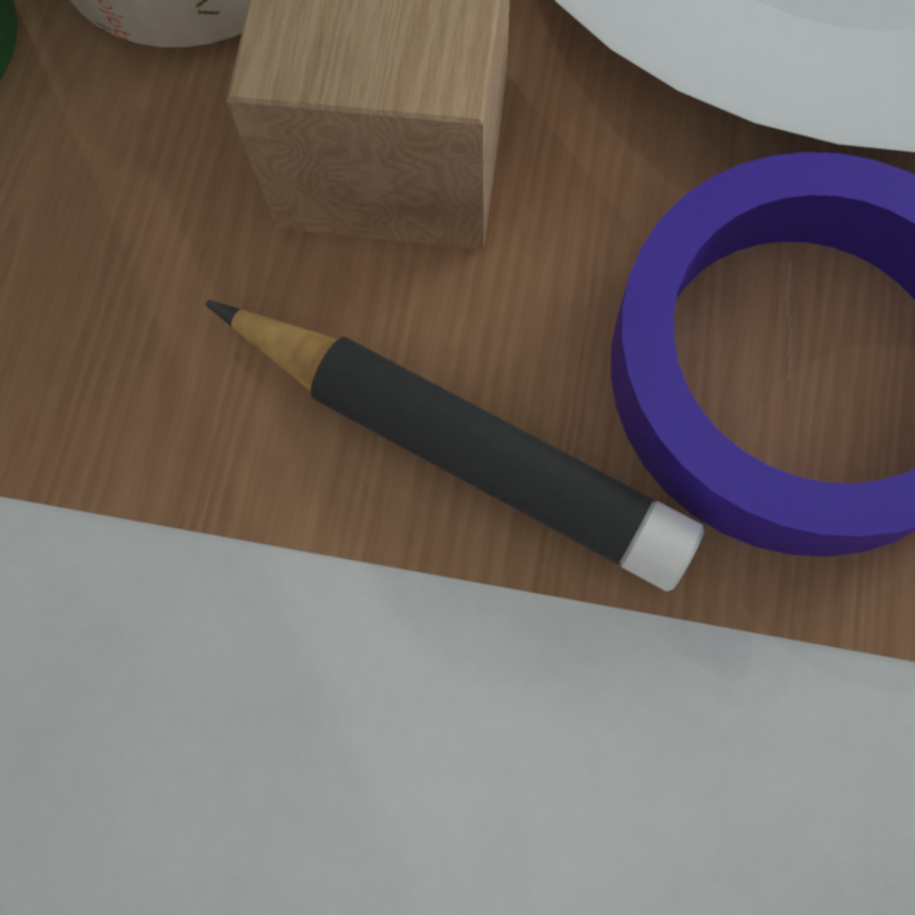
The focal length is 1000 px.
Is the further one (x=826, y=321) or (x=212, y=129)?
(x=212, y=129)

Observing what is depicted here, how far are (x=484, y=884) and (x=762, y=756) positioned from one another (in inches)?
2.85

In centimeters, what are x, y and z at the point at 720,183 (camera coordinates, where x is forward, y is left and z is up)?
(25.5, -6.7, 7.0)

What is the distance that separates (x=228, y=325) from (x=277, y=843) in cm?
13.4

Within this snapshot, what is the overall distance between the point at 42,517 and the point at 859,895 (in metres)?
0.22

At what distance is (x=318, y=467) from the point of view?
0.857 ft

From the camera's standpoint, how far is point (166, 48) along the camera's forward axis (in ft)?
0.99

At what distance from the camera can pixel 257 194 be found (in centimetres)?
28.5

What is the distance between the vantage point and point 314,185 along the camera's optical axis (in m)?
0.26

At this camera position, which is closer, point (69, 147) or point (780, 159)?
point (780, 159)

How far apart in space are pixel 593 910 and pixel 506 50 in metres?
0.22

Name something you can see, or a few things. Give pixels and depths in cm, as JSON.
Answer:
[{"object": "marker", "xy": [479, 448], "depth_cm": 24.3}, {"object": "block", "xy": [374, 114], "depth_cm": 22.4}]

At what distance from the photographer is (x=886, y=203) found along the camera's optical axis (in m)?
0.25

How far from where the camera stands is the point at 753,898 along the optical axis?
0.23 metres

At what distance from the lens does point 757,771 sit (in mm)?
237

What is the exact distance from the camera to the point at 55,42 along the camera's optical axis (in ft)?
0.99

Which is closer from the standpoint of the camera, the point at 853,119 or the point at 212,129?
the point at 853,119

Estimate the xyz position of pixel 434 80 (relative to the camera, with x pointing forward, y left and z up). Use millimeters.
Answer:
(226, 5, 85)
